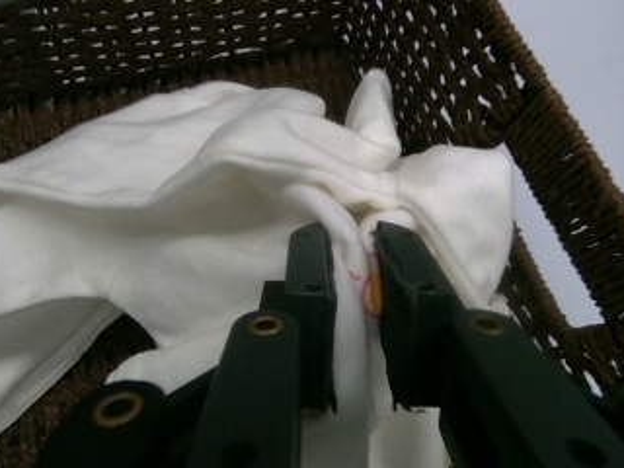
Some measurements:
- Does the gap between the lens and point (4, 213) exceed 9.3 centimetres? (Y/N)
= Y
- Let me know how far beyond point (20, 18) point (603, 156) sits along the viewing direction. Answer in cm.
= 9.7
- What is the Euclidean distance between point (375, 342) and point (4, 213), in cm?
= 12.0
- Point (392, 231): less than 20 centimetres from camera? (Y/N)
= Y
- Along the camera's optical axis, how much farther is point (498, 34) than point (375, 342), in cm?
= 7.0
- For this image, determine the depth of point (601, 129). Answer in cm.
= 30.9
